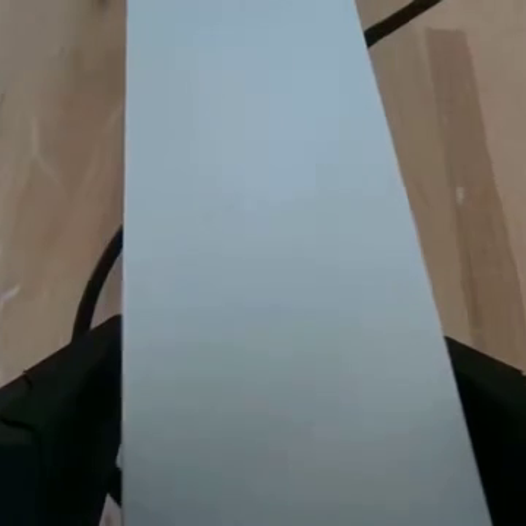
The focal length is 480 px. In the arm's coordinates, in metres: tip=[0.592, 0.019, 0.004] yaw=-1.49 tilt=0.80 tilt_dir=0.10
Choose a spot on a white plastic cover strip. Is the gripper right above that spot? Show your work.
White plastic cover strip: at (295, 425)
Spot straight below the gripper: (263, 345)
Error right in the image: about 0.001 m
Error up in the image: about -0.021 m
Image right, in the arm's axes = (cos(yaw), sin(yaw)) = (cos(-1.49), sin(-1.49)) = (0.081, -0.997)
Image up, in the arm's axes = (-sin(yaw), cos(yaw)) = (0.997, 0.081)
Move = error right * image right + error up * image up = 0.001 * (0.081, -0.997) + (-0.021) * (0.997, 0.081) = (-0.021, -0.003) m
Target = tip + move = (0.592, 0.019) + (-0.021, -0.003) = (0.571, 0.016) m
Length of the move = sqrt((-0.021)^2 + (-0.003)^2) = 0.021 m
Lined up (within 0.02 m)? 0.021 >= 0.02, so no
